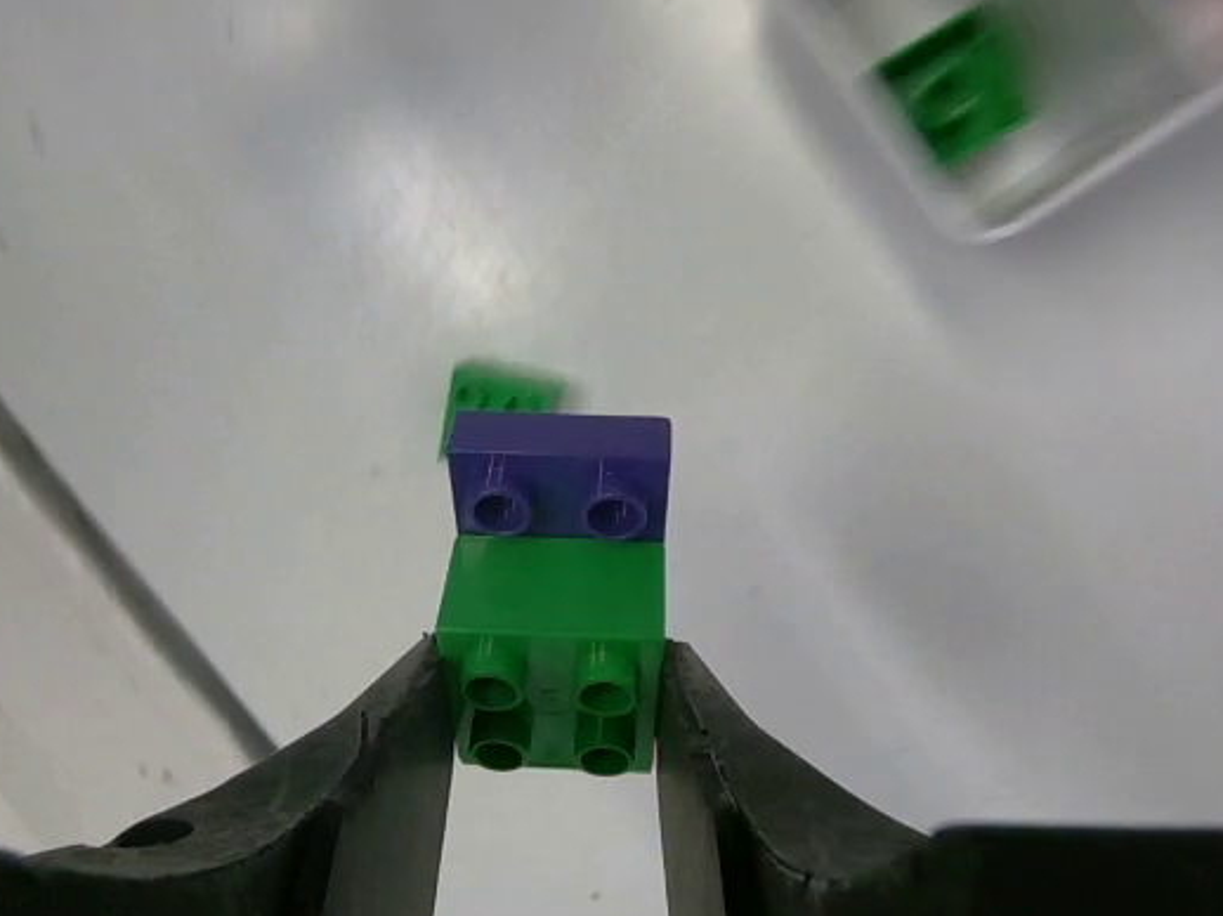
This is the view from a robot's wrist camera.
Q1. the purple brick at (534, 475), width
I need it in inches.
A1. 0.7 in, roughly.

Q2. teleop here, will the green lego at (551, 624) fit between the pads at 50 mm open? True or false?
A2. true

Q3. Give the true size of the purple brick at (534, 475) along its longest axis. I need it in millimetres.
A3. Approximately 30 mm.

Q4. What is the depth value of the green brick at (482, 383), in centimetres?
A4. I'd estimate 28.7 cm.

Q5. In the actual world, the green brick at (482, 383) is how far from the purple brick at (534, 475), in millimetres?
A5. About 165 mm apart.

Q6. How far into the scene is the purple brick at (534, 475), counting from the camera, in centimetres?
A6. It's 12.9 cm away.

